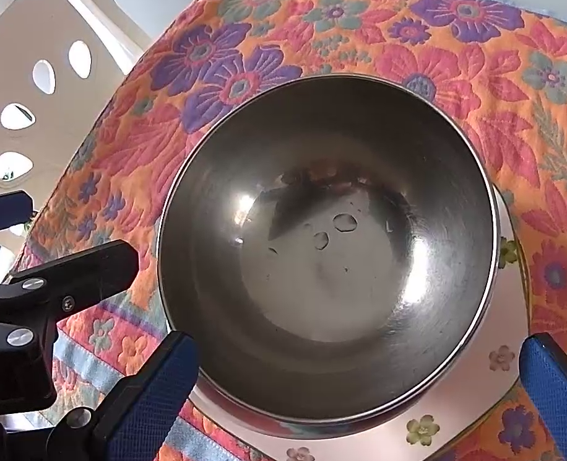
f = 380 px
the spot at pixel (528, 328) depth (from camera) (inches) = 5.9
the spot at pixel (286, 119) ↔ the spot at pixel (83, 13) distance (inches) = 18.6
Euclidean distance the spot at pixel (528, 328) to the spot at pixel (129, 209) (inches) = 11.8
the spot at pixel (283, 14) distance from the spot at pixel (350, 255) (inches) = 12.5
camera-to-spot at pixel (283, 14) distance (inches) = 14.5
